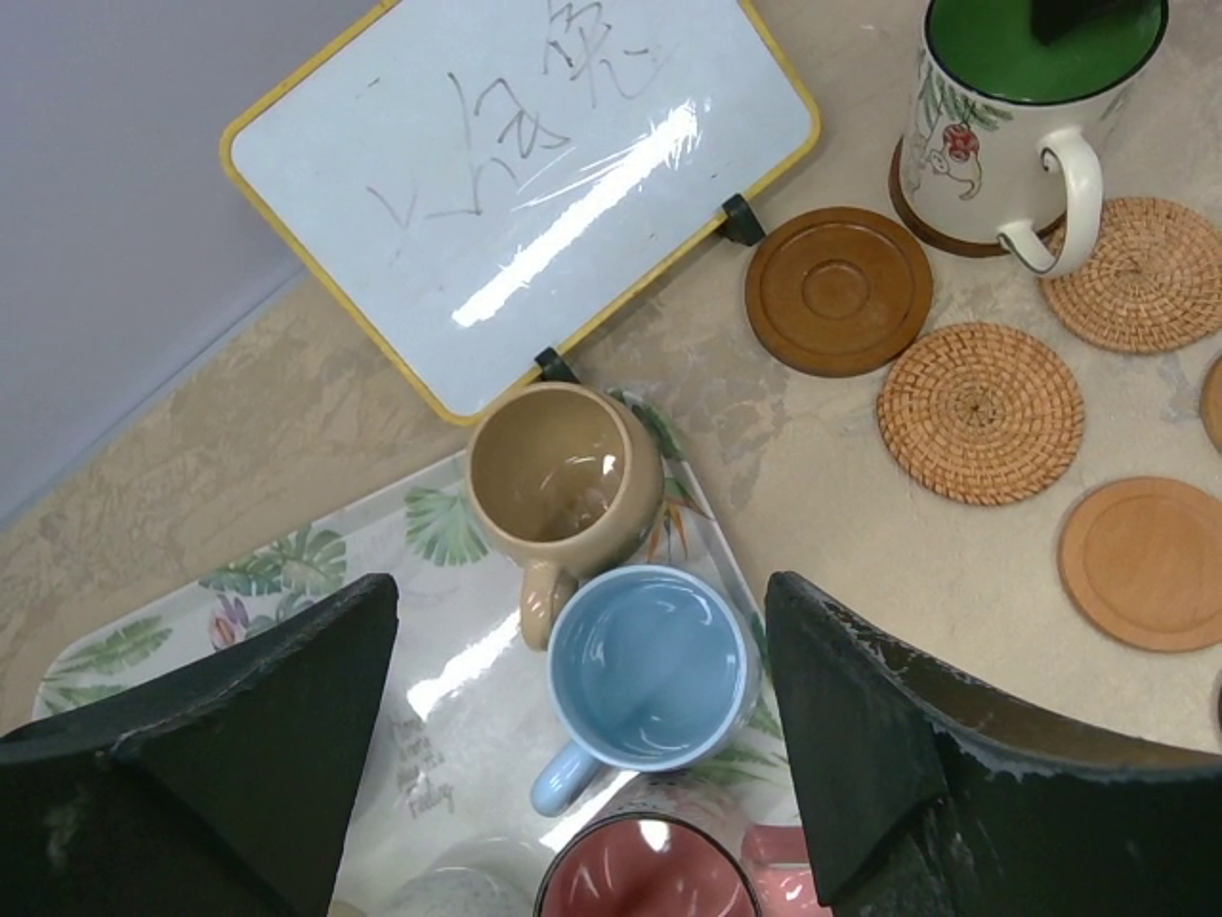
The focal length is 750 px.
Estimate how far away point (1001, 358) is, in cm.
42.0
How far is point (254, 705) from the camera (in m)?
0.09
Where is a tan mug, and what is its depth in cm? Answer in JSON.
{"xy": [562, 463], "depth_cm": 44.0}
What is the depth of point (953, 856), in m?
0.07
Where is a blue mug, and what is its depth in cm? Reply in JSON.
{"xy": [652, 654], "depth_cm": 40.7}
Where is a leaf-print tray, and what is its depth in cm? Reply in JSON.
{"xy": [468, 730], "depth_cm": 42.3}
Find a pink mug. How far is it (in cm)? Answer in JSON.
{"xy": [673, 849], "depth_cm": 27.9}
